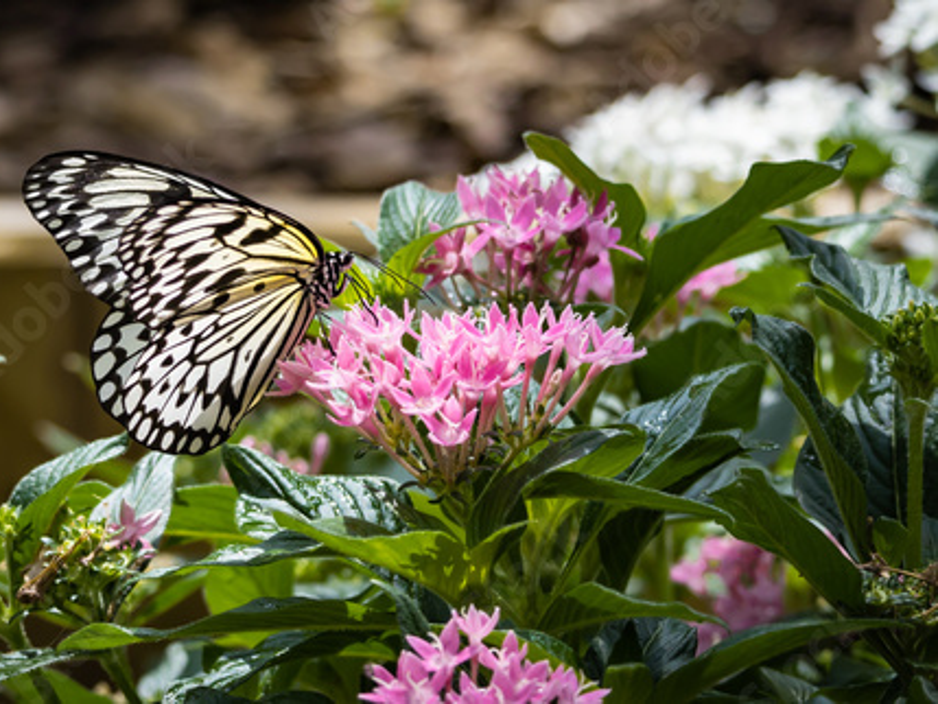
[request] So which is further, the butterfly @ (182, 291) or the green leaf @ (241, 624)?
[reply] butterfly
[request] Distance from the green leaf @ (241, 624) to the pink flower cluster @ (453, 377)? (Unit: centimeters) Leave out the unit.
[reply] 7
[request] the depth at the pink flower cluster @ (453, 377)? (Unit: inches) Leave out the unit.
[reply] 16
